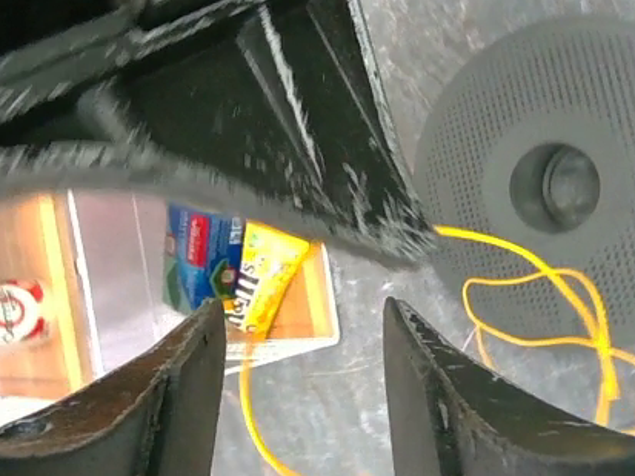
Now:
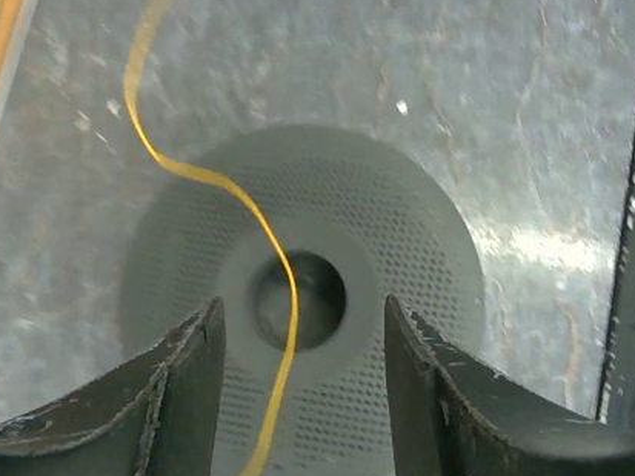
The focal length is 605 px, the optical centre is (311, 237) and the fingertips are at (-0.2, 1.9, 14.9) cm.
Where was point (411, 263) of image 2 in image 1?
out of view
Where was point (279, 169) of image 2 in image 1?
[505, 83]
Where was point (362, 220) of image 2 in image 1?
[584, 94]
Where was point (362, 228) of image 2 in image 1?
[587, 101]
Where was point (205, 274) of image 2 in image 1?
[470, 193]
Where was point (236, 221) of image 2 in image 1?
[482, 142]
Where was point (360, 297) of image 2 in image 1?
[609, 172]
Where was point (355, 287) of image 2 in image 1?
[602, 164]
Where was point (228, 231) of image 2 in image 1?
[478, 151]
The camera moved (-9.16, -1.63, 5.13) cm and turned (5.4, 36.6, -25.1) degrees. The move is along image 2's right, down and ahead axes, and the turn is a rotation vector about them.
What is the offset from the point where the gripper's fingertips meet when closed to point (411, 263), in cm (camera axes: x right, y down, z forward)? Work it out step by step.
In image 1: out of view, so can't triangulate
Estimated depth ≈ 32.1 cm
Right of the camera = (x − centre x) × depth ÷ focal length = (411 − 311) × 32.1 ÷ 605 = 5.3 cm
Down from the camera = (y − centre y) × depth ÷ focal length = (263 − 237) × 32.1 ÷ 605 = 1.4 cm
Offset = (right, down, depth) − fingertips = (5.3, 1.4, 32.1) − (-0.2, 1.9, 14.9) = (5.5, -0.5, 17.2) cm
Is that point where the fingertips would close? no
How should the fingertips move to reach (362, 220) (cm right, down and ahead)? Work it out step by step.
In image 1: (584, 94)
Lens distortion: small
Corrected for the turn = (584, 94) rotated by (-5.4, -36.6, 25.1) degrees = (209, 198)
Shift in x = 209 − 362 = -153 px
Pixels from centre = 209 − 311 = -102 px
Depth = (focal length × move right − pixels from centre × move ahead) ÷ shift = (605 × (-9.16) − (-102) × 5.13) ÷ (-153) = (-5541.8 − (-523.26)) ÷ (-153) = -5018.54 ÷ (-153) = 32.8 cm
Right of the camera = (x − centre x) × depth ÷ focal length = (362 − 311) × 32.8 ÷ 605 = 2.8 cm
Down from the camera = (y − centre y) × depth ÷ focal length = (220 − 237) × 32.8 ÷ 605 = -0.9 cm
Offset = (right, down, depth) − fingertips = (2.8, -0.9, 32.8) − (-0.2, 1.9, 14.9) = (3.0, -2.8, 17.9) cm
Is that point where the fingertips would close? no
